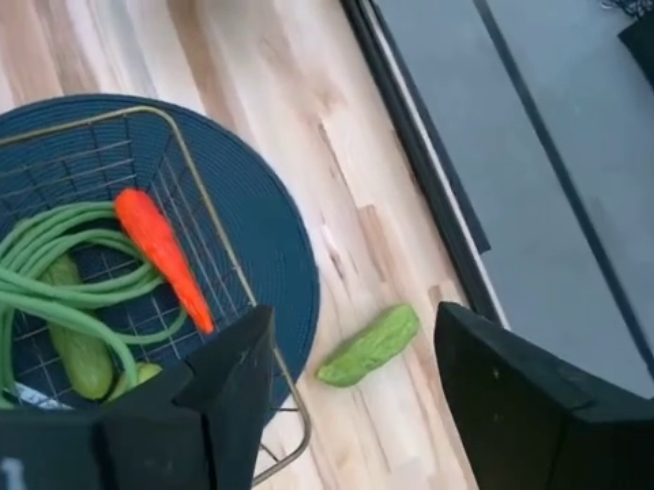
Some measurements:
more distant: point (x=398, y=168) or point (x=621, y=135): point (x=621, y=135)
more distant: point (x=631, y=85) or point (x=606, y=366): point (x=631, y=85)
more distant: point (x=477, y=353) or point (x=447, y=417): point (x=447, y=417)
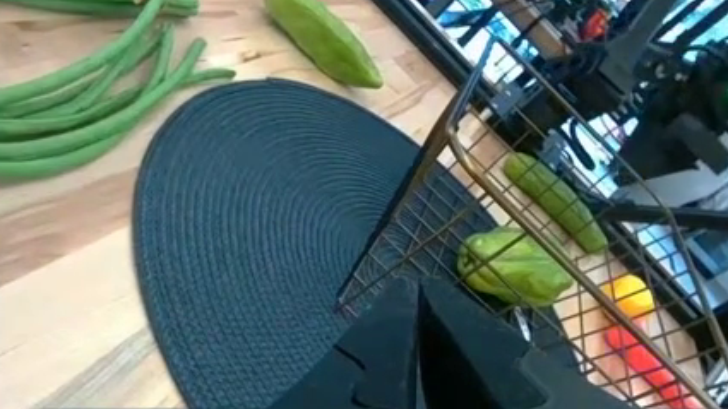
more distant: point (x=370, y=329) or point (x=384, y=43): point (x=384, y=43)
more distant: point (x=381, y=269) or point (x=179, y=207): point (x=381, y=269)
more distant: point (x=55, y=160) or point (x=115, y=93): point (x=115, y=93)
